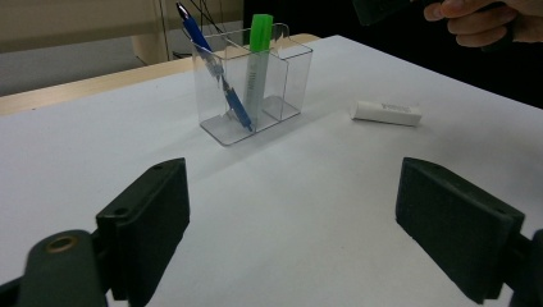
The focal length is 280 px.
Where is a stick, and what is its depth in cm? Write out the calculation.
Pixel: (386, 113)
Edges: (351, 109), (420, 117)
Size in pixels = √((420 - 351)² + (117 - 109)²) = 69 px
Actual size ≈ 9.0 cm
Distance from the camera = focal length · actual size / size in pixels = 280 · 9.0 / 69 = 36.5 cm
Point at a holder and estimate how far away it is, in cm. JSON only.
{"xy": [291, 70], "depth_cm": 31.1}
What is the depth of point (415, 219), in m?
0.090
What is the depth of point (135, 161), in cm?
28.2
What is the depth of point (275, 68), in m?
0.292
